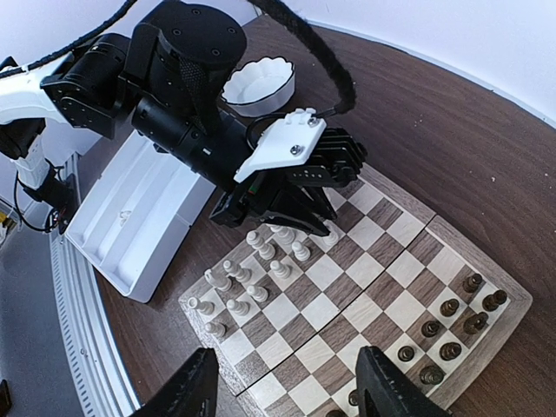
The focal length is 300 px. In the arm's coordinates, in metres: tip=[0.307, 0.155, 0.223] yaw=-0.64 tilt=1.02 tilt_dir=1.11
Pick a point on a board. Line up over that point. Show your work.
Board: pixel (367, 290)
Going straight down, the gripper lands at: (347, 370)
Offset right in the picture ≈ 0.027 m
Offset up in the picture ≈ 0.076 m
Picture right, in the arm's axes = (cos(yaw), sin(yaw)) = (cos(-0.64), sin(-0.64)) = (0.802, -0.597)
Picture up, in the arm's axes = (-sin(yaw), cos(yaw)) = (0.597, 0.802)
Move = offset right · picture right + offset up · picture up = 0.027 · (0.802, -0.597) + 0.076 · (0.597, 0.802) = (0.067, 0.045) m
Target = tip + move = (0.307, 0.155) + (0.067, 0.045) = (0.374, 0.200) m
Length of the move = √(0.067² + 0.045²) = 0.081 m
Lined up before moving (within 0.02 m)? 0.081 ≥ 0.02, so no
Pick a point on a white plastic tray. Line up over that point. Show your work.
White plastic tray: pixel (130, 226)
Going straight down, the gripper lands at: (347, 370)
Offset right in the picture ≈ -0.325 m
Offset up in the picture ≈ 0.216 m
Picture right, in the arm's axes = (cos(yaw), sin(yaw)) = (cos(-0.64), sin(-0.64)) = (0.802, -0.597)
Picture up, in the arm's axes = (-sin(yaw), cos(yaw)) = (0.597, 0.802)
Move = offset right · picture right + offset up · picture up = -0.325 · (0.802, -0.597) + 0.216 · (0.597, 0.802) = (-0.132, 0.367) m
Target = tip + move = (0.307, 0.155) + (-0.132, 0.367) = (0.175, 0.522) m
Length of the move = √((-0.132)² + 0.367²) = 0.390 m
Lined up before moving (within 0.02 m)? 0.390 ≥ 0.02, so no
